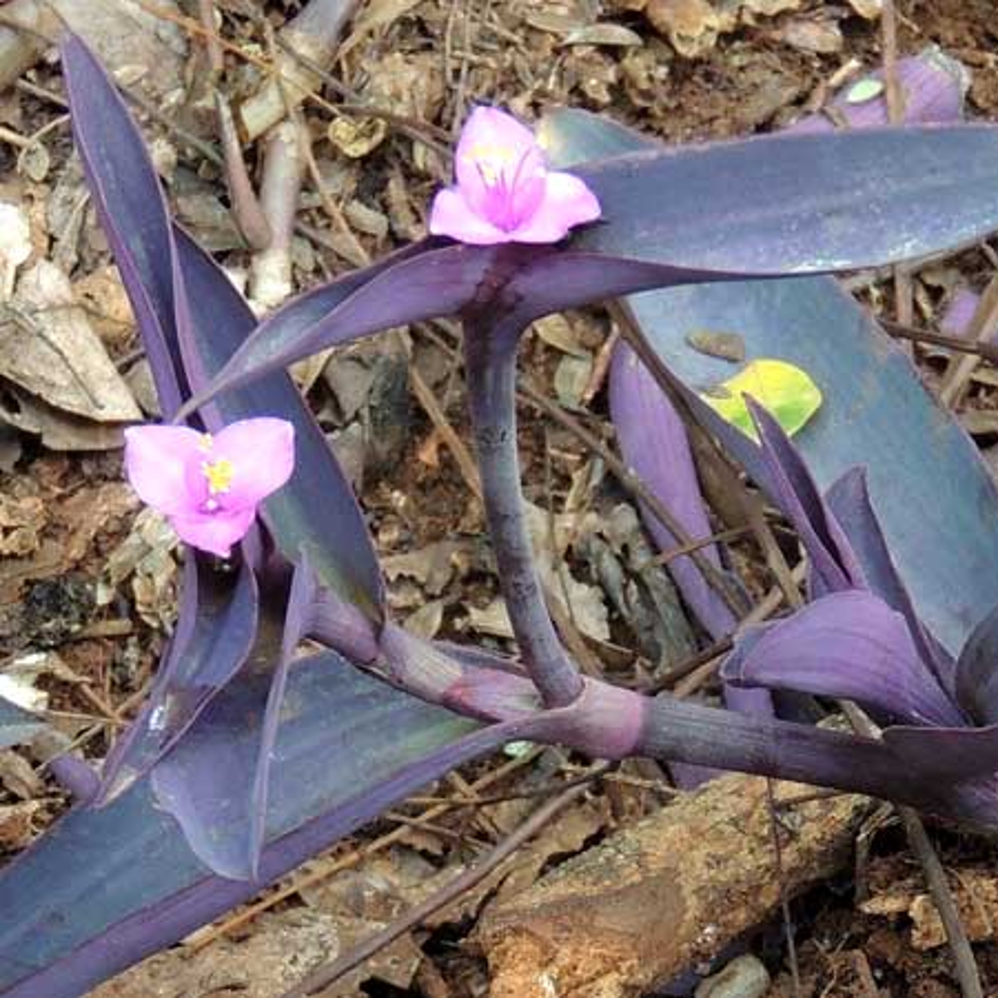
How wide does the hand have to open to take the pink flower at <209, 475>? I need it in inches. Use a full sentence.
To grasp the pink flower at <209, 475>, the gripper must open about 1 in.
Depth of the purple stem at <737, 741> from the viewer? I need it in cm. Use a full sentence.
Along the camera's viewing axis, the purple stem at <737, 741> is 49 cm out.
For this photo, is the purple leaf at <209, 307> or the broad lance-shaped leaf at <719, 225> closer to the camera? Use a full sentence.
Of the purple leaf at <209, 307> and the broad lance-shaped leaf at <719, 225>, the one in front from the camera's view is the broad lance-shaped leaf.
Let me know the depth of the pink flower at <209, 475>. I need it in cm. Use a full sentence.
In this image, the depth of the pink flower at <209, 475> is roughly 39 cm.
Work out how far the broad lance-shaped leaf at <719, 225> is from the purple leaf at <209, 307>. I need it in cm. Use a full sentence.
A straight line from the broad lance-shaped leaf at <719, 225> to the purple leaf at <209, 307> would be 10 cm long.
